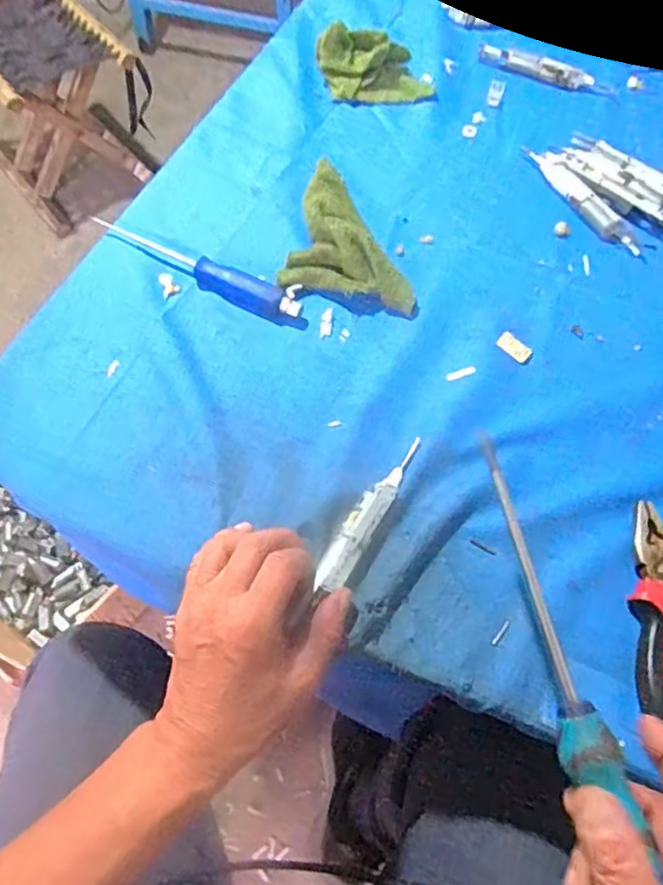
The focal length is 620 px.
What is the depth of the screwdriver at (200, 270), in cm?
48.7
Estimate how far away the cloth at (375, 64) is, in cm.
61.3
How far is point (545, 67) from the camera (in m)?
0.643
